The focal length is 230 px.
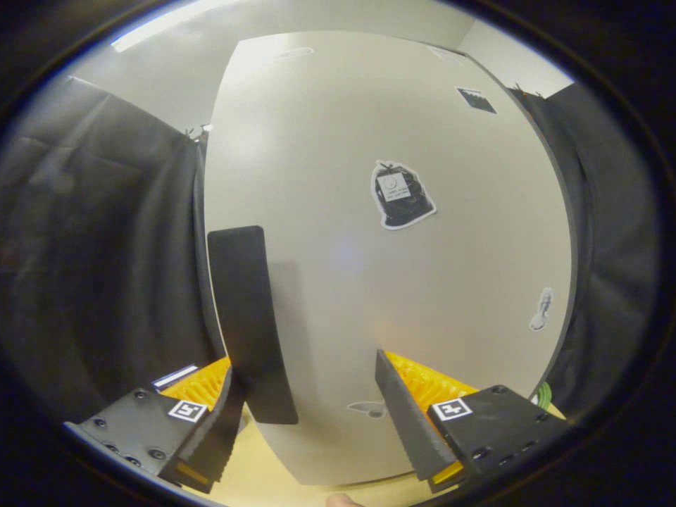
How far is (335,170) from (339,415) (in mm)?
220

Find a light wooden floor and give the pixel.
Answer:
(262, 479)

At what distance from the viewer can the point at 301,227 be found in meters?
0.154

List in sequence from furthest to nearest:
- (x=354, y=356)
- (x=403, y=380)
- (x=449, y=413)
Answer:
1. (x=354, y=356)
2. (x=403, y=380)
3. (x=449, y=413)

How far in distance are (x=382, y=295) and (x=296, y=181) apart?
10.9cm

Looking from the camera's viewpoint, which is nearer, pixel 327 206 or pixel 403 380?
pixel 403 380

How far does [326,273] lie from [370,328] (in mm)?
53

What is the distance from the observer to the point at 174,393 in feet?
0.247

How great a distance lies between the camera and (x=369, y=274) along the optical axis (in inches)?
6.00

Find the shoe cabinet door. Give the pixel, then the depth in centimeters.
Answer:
[388, 268], 15.2 centimeters

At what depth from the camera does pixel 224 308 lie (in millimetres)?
115

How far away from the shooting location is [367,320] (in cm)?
15.0

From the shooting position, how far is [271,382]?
0.116 metres

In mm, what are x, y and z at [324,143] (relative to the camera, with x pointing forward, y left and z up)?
(159, 9, 98)

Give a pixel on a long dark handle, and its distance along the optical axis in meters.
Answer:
(251, 324), 0.117 meters

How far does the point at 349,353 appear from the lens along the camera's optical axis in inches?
5.83

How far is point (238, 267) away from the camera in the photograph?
0.384ft

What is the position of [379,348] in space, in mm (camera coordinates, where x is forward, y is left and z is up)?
(148, -30, -76)

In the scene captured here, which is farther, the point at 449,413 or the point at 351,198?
the point at 351,198

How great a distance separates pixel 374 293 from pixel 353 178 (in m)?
0.093
